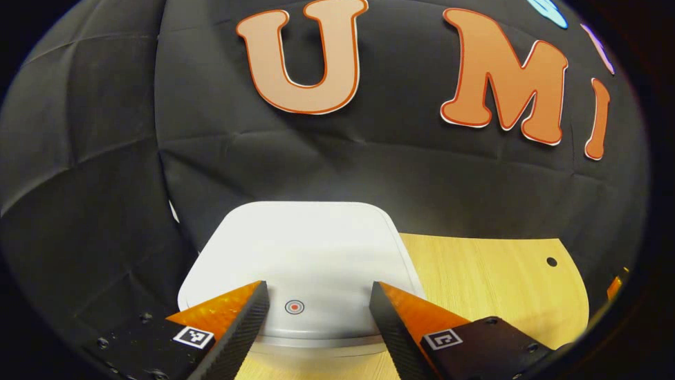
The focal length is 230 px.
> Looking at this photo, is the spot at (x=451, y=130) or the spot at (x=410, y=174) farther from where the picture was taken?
The spot at (x=410, y=174).
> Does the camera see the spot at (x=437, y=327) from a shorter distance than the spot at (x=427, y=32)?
Yes.
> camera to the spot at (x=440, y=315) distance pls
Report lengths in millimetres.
Around 93 millimetres.
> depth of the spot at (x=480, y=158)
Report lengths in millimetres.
Around 418 millimetres.
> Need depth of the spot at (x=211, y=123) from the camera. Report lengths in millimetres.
Around 478 millimetres.
